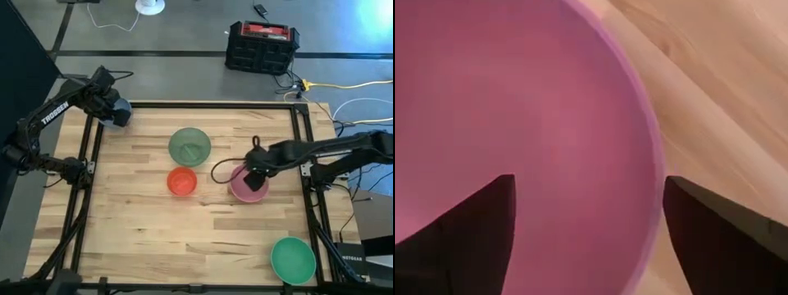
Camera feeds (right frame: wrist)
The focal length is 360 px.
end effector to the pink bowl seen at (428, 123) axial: 77 mm
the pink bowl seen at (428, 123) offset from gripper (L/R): left 77 mm
